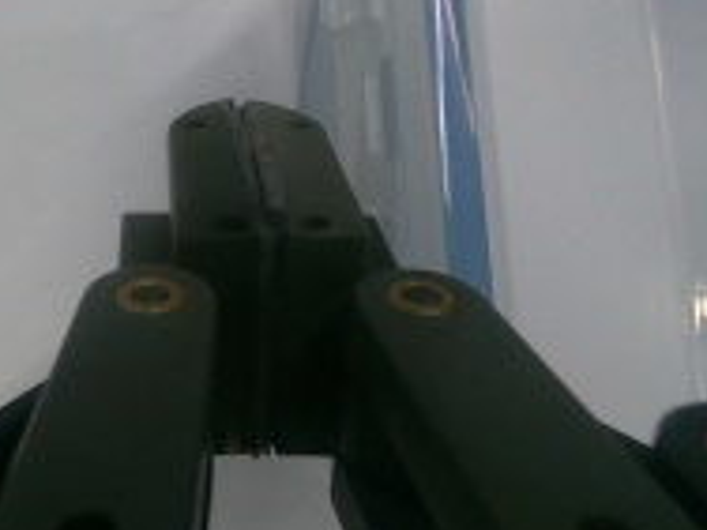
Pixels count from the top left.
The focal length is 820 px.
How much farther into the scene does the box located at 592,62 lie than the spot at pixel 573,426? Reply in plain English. Around 4.2 inches deeper.
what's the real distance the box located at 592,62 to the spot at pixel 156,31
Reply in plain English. Best guess: 3.5 inches.
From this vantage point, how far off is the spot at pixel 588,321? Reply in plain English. Close to 6.5 inches.
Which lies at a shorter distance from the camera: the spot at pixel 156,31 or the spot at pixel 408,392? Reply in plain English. The spot at pixel 408,392.
